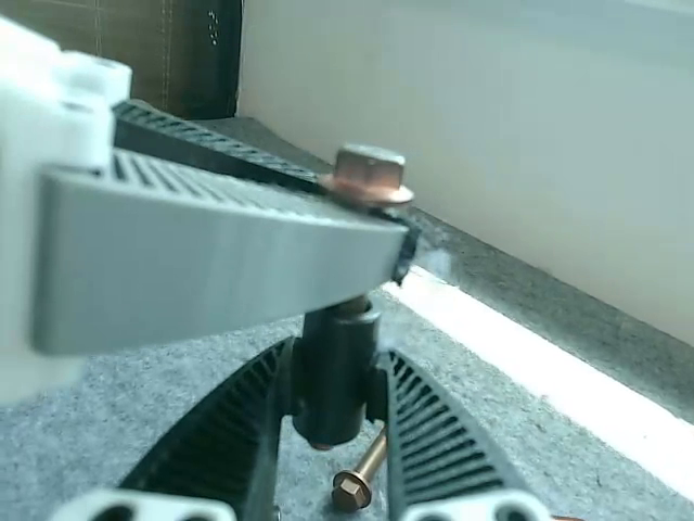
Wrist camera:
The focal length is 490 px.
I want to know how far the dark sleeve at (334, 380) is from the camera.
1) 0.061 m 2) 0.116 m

2) 0.116 m

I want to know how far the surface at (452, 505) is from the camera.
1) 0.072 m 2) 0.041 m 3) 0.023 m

1) 0.072 m

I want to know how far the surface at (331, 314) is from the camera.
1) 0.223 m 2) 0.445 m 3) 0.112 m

3) 0.112 m

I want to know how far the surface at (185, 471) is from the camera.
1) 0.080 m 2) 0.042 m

1) 0.080 m

